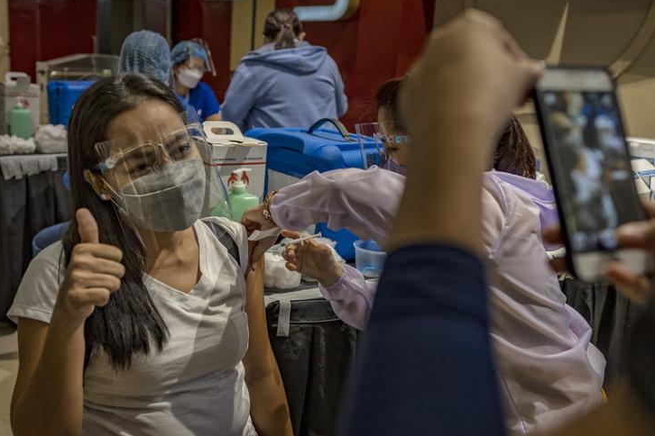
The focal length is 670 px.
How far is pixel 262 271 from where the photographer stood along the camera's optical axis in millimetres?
1613

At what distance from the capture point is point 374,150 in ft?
6.25

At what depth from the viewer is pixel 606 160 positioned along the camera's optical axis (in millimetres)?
648

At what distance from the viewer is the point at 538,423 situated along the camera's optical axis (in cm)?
127

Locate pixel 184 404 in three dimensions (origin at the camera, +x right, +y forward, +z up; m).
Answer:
(-0.28, 1.33, -0.37)

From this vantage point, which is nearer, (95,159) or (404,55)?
(95,159)

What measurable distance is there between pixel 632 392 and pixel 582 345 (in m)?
1.00

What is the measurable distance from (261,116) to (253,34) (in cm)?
333

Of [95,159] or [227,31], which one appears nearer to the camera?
[95,159]

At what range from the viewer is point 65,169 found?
367 cm

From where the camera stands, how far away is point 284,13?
423cm

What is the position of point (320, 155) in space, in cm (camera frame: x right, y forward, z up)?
(-2, 212, 20)

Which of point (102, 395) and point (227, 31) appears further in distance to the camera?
point (227, 31)

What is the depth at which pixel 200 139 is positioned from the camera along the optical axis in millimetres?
1386

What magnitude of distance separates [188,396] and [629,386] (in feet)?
3.46

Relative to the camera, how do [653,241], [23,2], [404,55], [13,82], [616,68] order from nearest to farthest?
[653,241] → [13,82] → [616,68] → [404,55] → [23,2]

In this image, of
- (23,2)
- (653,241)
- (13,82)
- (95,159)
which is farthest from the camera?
(23,2)

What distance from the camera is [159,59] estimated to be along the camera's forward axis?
3.92 m

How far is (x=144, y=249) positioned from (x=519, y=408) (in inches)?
32.0

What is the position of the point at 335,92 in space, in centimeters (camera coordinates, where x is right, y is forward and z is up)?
(5, 448, 85)

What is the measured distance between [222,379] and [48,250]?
44 cm

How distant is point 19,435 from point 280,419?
59cm

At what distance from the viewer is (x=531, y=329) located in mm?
1299
